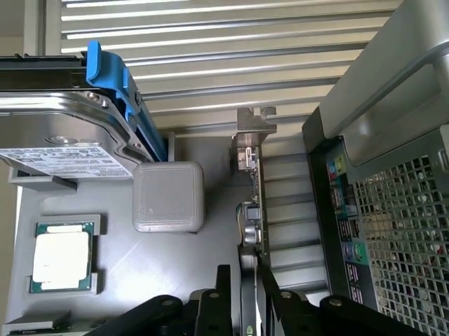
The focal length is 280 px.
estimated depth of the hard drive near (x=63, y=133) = 131 mm
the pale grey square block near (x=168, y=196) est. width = 28 mm
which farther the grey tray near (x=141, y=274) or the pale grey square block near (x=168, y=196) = the grey tray
